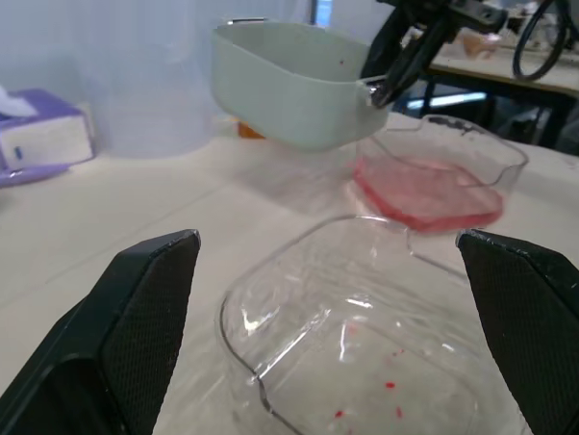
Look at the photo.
Weighing the point at (477, 223) against the point at (136, 173) for camera distance, the nearer is the point at (477, 223).
The 3D distance between the point at (213, 129) and the point at (489, 245) comes to 21.6 inches.
The distance from the point at (101, 116) to the point at (136, 173) is 3.5 inches.
The distance from the camera to the point at (289, 365) is 9.4 inches.
The depth at the point at (489, 245) is 3.3 inches.
The point at (289, 365) and the point at (477, 223) are 10.3 inches apart.
From the camera's viewpoint, the closer of the point at (101, 116) and the point at (144, 399) is the point at (144, 399).
The camera is separated from the point at (213, 129) by 23.2 inches.
